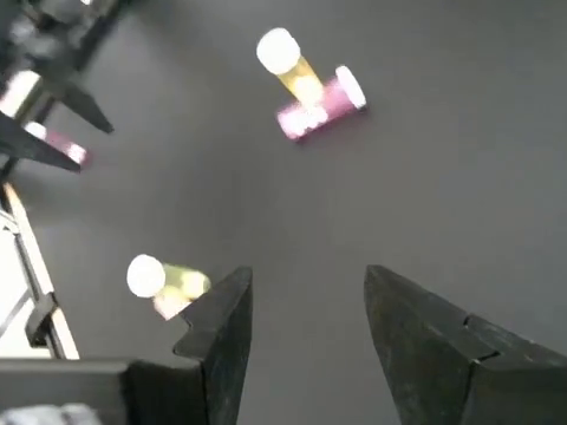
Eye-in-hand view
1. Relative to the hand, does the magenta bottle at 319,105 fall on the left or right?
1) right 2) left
1)
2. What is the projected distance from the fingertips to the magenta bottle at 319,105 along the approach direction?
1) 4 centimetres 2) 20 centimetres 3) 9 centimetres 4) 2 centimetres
2)
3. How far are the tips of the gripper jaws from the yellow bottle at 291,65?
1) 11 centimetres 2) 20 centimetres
2)
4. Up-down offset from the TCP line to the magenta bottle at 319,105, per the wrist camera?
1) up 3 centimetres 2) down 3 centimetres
1)
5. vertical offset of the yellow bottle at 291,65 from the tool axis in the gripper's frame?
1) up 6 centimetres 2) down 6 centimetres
1)
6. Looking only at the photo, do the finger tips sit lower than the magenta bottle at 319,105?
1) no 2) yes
2)
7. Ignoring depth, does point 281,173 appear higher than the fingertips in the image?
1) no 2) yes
2)
